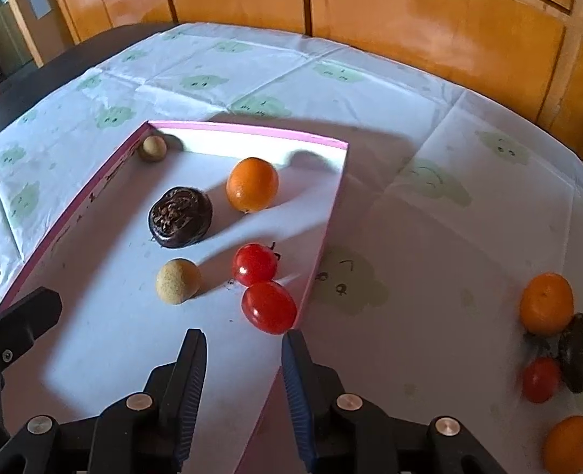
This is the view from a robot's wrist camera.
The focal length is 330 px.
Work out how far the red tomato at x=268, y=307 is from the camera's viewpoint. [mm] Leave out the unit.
167
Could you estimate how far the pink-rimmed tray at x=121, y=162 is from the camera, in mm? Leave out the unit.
255
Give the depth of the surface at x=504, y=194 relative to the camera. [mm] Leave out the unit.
248
